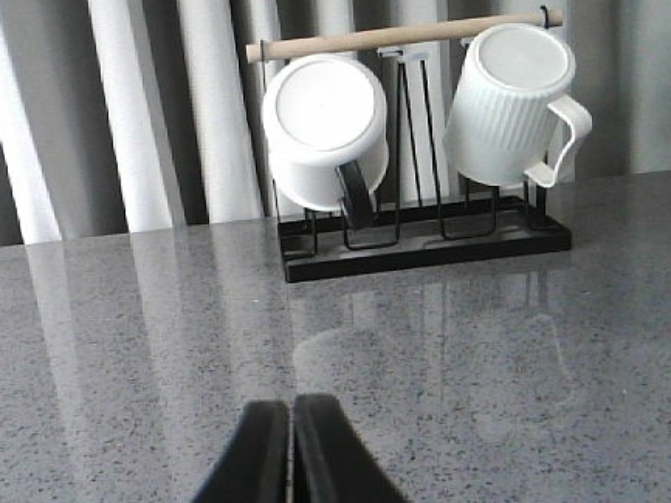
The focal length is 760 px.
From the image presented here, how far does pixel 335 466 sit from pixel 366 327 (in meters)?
0.41

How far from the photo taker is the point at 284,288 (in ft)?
1.89

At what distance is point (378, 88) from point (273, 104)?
0.07m

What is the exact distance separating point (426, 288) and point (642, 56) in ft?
1.35

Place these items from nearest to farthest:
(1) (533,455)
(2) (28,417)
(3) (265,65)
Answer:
(1) (533,455) < (2) (28,417) < (3) (265,65)

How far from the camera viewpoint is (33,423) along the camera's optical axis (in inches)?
16.09

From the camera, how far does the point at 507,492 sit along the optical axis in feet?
1.05

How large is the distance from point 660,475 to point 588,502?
0.04 m

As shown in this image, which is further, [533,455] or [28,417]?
[28,417]

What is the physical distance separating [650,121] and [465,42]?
0.890 feet

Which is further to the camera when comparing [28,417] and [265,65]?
[265,65]

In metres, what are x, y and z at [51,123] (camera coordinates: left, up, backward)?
(0.280, 0.127, -0.743)

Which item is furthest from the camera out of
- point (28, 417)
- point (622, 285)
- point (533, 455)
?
point (622, 285)

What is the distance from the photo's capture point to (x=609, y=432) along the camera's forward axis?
35.6cm

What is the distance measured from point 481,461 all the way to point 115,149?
54.1cm

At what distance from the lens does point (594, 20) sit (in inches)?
31.01

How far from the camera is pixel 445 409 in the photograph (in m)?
0.39

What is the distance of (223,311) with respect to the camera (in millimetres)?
542

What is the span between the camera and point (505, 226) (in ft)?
2.16

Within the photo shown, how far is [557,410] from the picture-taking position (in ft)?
1.24

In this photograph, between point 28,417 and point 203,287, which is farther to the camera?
point 203,287

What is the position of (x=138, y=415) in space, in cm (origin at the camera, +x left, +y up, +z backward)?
(10.6, -8.8, -40.6)

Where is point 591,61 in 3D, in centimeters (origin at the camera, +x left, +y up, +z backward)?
(-26.4, 19.7, -80.2)
